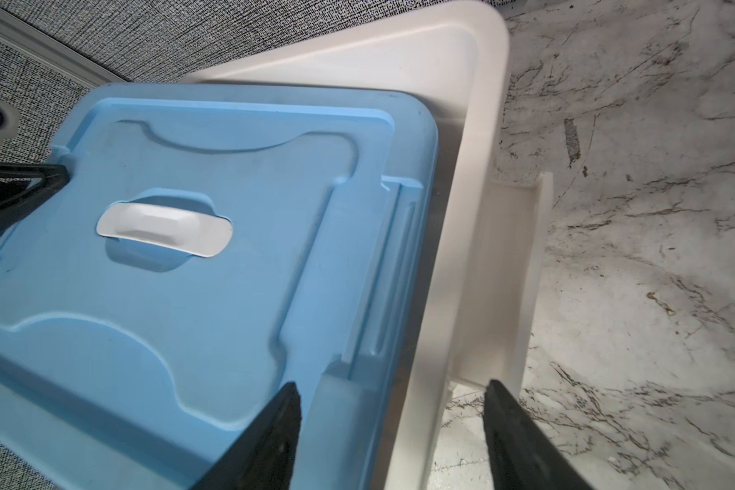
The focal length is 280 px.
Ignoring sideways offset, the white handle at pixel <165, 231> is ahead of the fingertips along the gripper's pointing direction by 4.0 inches.
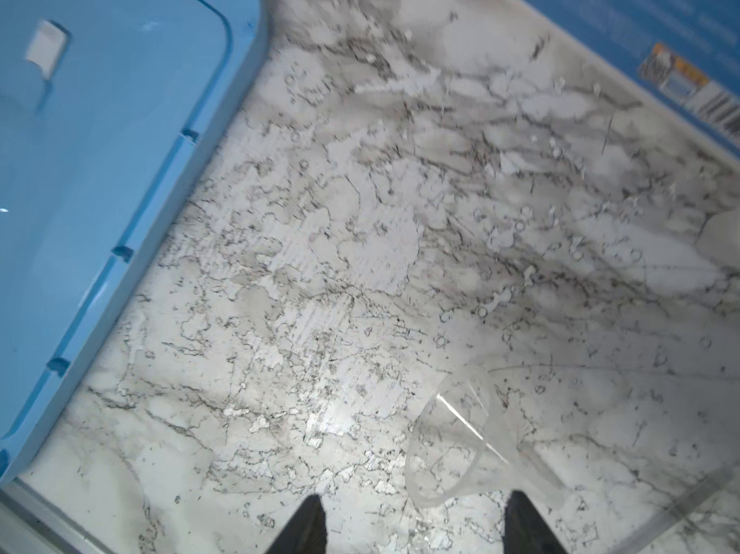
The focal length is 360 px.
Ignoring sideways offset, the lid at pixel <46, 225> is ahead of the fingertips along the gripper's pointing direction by 6.1 inches.
